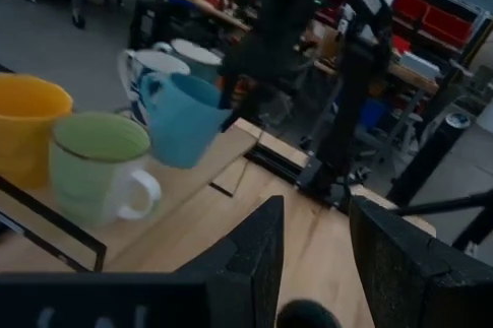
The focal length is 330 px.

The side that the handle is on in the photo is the left.
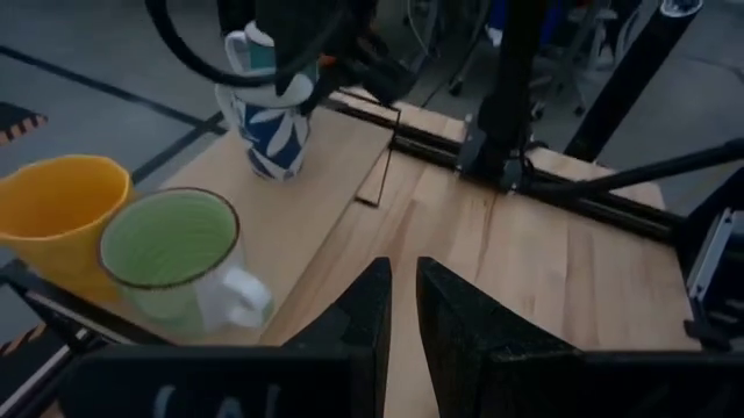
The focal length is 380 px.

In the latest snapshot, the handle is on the left.
